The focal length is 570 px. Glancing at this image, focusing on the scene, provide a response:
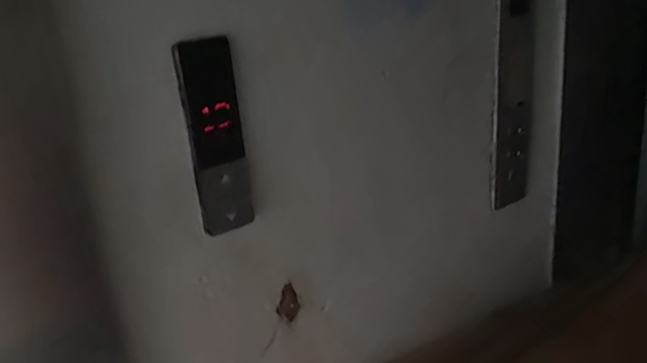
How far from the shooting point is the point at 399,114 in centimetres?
138.3

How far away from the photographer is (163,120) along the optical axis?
2.591 feet

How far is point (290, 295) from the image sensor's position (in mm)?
1000

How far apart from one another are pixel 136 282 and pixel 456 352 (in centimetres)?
80.1

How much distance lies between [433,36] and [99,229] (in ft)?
2.384

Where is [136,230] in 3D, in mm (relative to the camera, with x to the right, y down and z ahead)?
(-266, 70, 817)

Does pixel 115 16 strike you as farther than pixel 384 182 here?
No

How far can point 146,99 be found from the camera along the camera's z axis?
77.4 centimetres

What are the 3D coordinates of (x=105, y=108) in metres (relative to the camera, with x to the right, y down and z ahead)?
(-0.289, -0.096, 0.758)

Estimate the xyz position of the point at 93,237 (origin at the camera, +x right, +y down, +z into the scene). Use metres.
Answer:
(-0.320, 0.079, 0.799)

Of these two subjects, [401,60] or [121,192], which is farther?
[401,60]

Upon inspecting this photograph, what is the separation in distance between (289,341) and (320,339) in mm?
117

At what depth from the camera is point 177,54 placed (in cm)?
76.9

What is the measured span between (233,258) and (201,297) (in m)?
0.076

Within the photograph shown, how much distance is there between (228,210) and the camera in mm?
859

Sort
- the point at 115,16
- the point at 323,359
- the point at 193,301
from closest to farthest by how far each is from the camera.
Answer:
the point at 115,16 < the point at 193,301 < the point at 323,359

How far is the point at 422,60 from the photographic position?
3.997 feet

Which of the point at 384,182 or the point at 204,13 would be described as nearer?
the point at 204,13

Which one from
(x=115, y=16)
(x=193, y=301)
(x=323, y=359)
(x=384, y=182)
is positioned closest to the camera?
(x=115, y=16)

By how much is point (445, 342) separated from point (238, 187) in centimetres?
72.1

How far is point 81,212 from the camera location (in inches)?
31.01

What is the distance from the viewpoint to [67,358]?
2.746ft

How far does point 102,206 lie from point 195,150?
0.486ft
